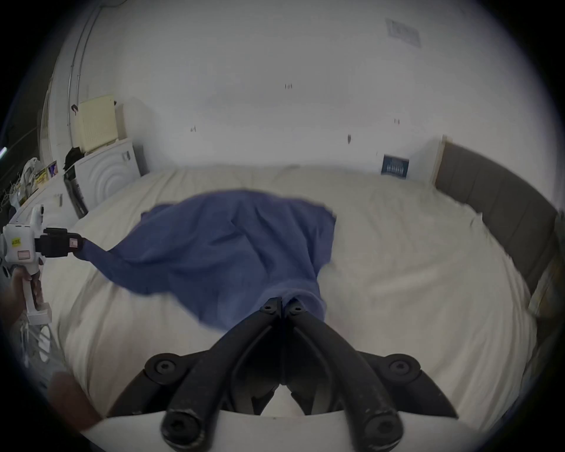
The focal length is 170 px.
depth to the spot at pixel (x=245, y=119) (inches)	32
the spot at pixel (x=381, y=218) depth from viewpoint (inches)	17
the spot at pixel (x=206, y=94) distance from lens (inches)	29
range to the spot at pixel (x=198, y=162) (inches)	40
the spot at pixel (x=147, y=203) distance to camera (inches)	21
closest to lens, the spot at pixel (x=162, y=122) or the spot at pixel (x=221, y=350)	spot at pixel (x=221, y=350)
